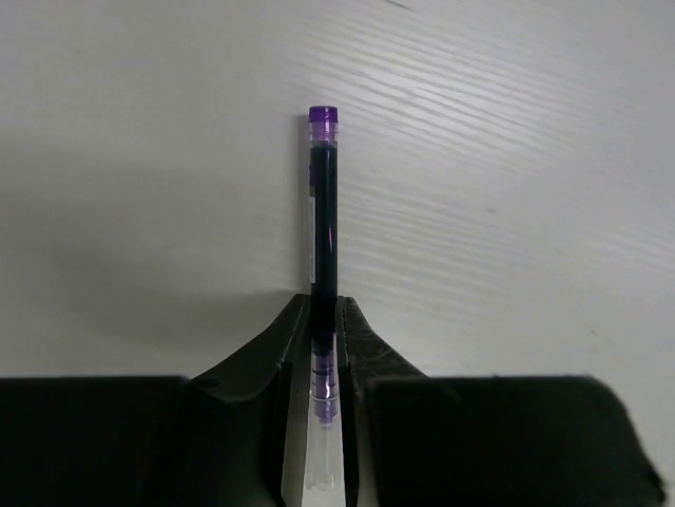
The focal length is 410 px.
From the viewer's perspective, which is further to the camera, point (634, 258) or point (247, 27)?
point (634, 258)

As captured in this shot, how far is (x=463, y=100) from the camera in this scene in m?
0.151

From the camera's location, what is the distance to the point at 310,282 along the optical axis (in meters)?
0.156

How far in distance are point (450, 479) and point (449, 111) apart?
14.4cm

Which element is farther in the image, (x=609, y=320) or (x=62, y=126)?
(x=609, y=320)

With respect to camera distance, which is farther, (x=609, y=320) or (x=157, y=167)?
(x=609, y=320)

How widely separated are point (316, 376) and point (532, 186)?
0.369ft

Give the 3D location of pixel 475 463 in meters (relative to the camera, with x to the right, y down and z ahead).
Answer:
(0.010, 0.015, 0.030)

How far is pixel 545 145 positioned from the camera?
6.33 inches

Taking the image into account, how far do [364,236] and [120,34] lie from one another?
0.103 meters

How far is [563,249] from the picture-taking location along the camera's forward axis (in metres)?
0.173

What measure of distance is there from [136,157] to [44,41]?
4.1 cm

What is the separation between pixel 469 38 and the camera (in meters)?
0.146

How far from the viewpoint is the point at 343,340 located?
0.329ft

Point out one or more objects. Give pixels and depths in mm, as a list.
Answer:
- slim pen [322,211]: 140 mm

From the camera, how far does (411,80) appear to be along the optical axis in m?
0.146

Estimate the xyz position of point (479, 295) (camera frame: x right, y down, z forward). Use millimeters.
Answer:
(57, 15, 171)

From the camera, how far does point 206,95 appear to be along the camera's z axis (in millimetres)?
135
